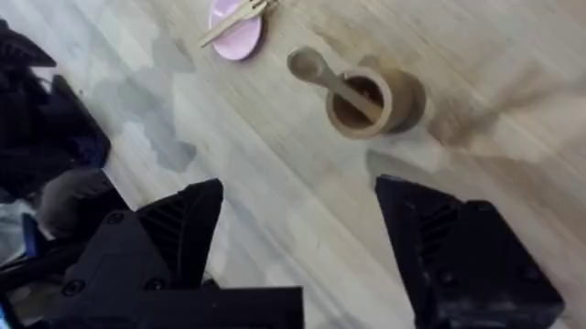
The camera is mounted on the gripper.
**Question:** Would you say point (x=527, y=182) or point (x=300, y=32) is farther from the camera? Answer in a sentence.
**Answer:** Point (x=300, y=32) lies farther out.

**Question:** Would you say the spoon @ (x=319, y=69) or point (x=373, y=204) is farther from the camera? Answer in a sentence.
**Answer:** Point (x=373, y=204) lies farther out.

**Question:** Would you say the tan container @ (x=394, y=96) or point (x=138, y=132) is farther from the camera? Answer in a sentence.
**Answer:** Point (x=138, y=132) lies farther out.

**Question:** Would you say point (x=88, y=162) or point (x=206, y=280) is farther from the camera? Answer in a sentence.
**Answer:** Point (x=88, y=162) lies farther out.

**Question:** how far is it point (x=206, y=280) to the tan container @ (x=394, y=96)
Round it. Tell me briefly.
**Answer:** roughly 42 cm

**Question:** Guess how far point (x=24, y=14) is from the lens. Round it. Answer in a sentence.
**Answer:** It's about 68 cm away.

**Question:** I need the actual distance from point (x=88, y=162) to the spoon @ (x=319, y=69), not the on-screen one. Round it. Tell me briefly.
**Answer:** Roughly 55 cm in a straight line.

